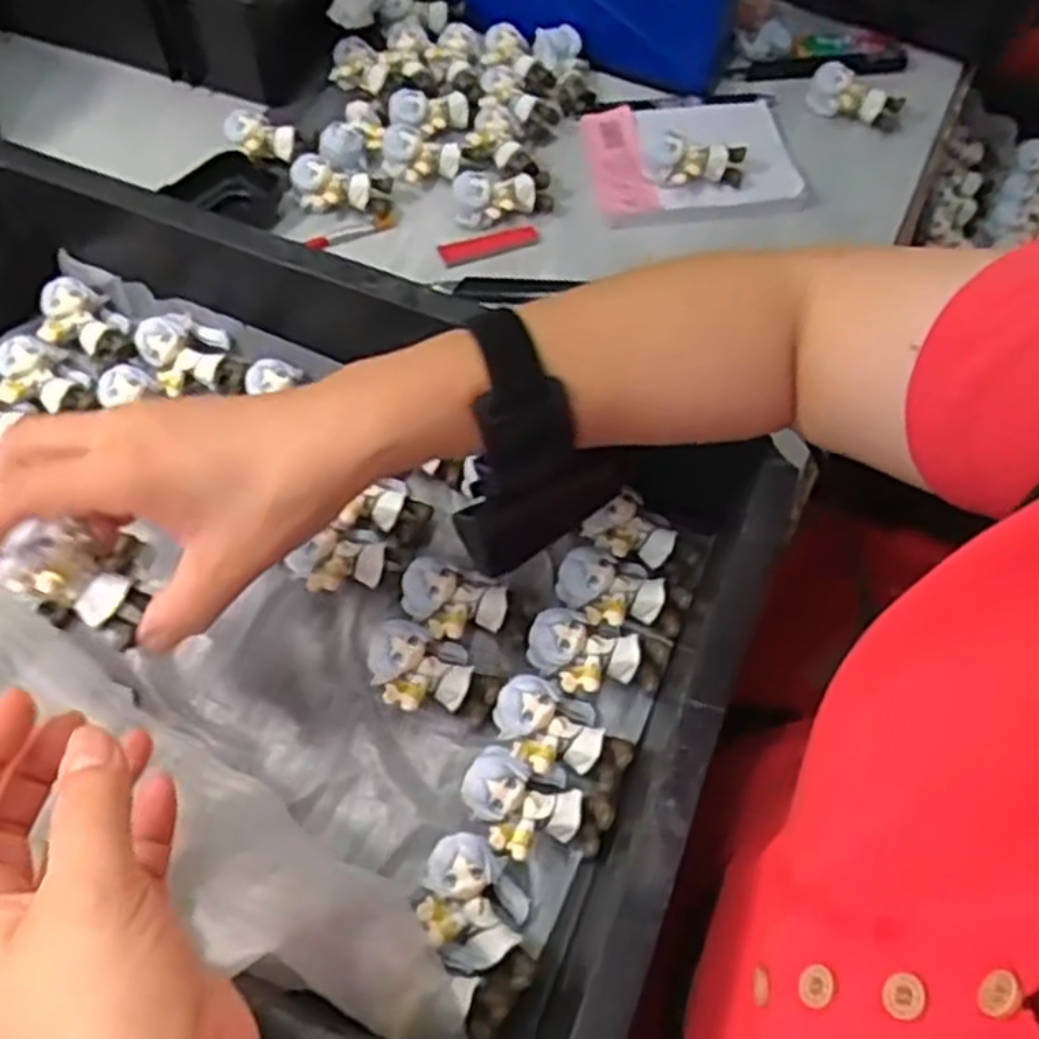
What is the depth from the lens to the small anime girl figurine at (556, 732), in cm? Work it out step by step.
Edge pixels: (499, 692), (592, 770)
Real span parallel to the image plane ~ 5.5 cm
Apparent span = sqrt((592 - 499)**2 + (770 - 692)**2) = 121 px
Focal length ~ 910 px
Distance = focal length * real span / apparent span = 910 * 5.5 / 121 = 41.4 cm
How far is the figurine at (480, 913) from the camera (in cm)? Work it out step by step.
Edge pixels: (435, 845), (503, 959)
Real span parallel to the image plane ~ 5.3 cm
Apparent span = sqrt((503 - 435)**2 + (959 - 845)**2) = 133 px
Distance = focal length * real span / apparent span = 910 * 5.3 / 133 = 36.3 cm
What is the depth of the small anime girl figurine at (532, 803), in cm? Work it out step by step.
Edge pixels: (460, 790), (614, 791)
Real span parallel to the image plane ~ 6.7 cm
Apparent span = sqrt((614 - 460)**2 + (791 - 790)**2) = 154 px
Distance = focal length * real span / apparent span = 910 * 6.7 / 154 = 39.6 cm
